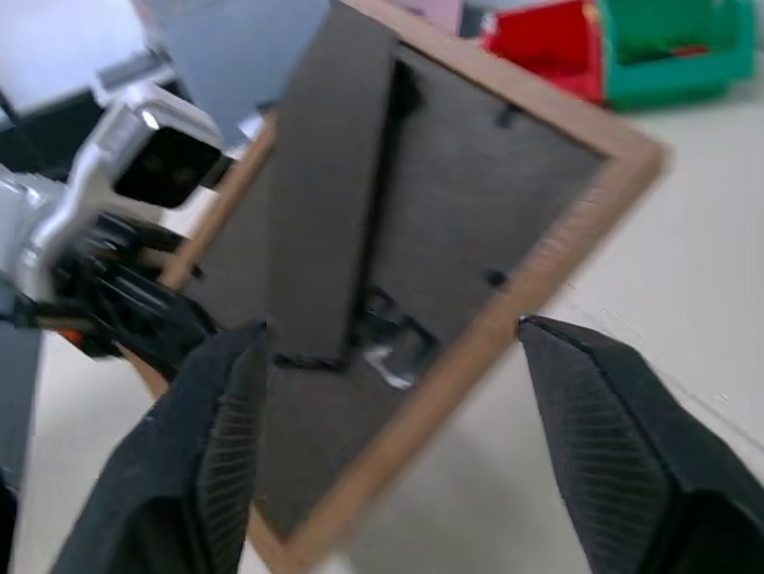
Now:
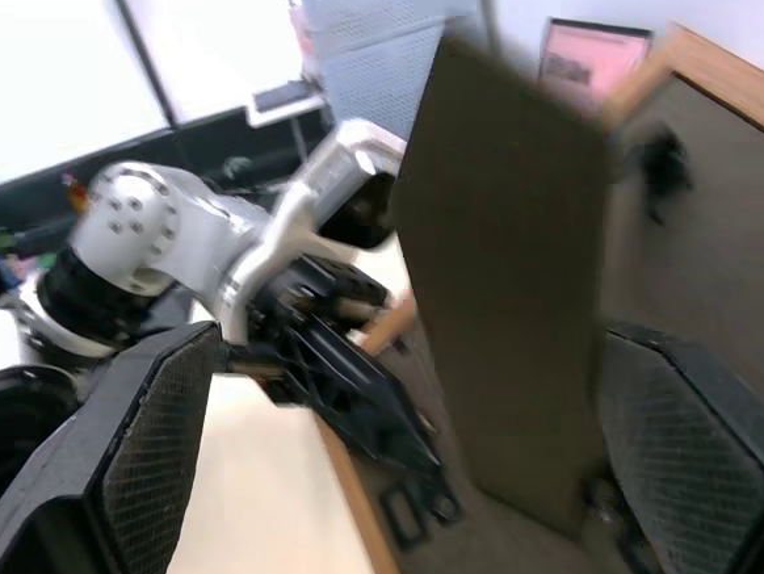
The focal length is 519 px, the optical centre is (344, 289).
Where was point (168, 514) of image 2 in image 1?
on the gripper
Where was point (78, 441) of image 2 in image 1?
on the gripper
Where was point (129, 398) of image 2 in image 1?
on the gripper
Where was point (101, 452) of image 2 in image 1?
on the gripper
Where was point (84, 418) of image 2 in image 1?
on the gripper
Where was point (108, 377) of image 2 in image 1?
on the gripper
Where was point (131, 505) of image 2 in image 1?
on the gripper
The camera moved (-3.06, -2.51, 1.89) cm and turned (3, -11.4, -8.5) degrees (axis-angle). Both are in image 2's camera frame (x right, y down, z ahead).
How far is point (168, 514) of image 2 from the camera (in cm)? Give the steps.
Match in image 1: it moves with the camera, so can't triangulate
Depth by eye: about 7.2 cm
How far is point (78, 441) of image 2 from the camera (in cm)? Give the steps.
Match in image 1: it moves with the camera, so can't triangulate
Depth by eye: about 6.3 cm
